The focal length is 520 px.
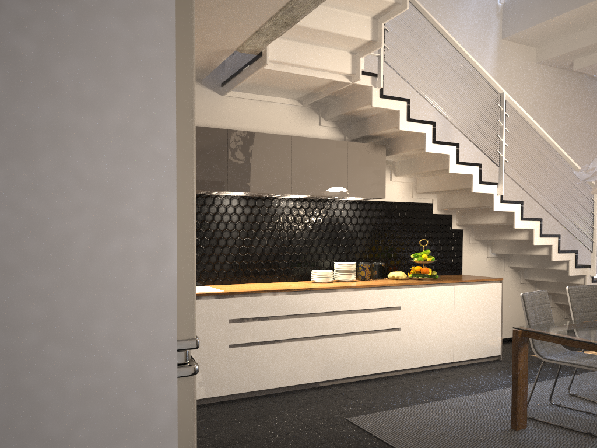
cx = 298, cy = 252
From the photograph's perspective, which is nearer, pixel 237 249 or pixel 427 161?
pixel 237 249

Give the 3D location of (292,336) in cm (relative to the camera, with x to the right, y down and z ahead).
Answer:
(-5, 72, 442)

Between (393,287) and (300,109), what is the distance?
195cm

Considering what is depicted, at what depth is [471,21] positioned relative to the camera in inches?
239

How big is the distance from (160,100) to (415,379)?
4718mm

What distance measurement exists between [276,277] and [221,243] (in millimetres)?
645

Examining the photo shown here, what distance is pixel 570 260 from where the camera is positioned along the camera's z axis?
564cm

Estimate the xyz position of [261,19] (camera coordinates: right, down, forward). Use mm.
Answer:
(-237, -1491, 3307)

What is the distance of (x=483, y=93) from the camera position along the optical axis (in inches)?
193

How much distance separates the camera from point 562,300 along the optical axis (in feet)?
22.1

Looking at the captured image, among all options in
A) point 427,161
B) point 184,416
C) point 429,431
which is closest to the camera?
point 184,416

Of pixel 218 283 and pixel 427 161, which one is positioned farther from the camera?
pixel 427 161

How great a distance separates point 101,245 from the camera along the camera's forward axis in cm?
46

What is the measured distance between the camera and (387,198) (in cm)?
559

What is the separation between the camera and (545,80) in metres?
6.69

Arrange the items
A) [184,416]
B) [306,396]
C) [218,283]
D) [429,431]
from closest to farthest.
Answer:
[184,416]
[429,431]
[306,396]
[218,283]

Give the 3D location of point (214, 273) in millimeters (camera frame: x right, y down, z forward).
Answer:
(-767, 190, 4700)

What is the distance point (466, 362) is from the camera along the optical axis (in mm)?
5409

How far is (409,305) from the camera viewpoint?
4.99 m

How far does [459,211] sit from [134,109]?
5860 millimetres

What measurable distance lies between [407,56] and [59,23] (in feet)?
14.6

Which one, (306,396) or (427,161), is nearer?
(306,396)

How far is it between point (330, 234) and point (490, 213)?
1.79 meters
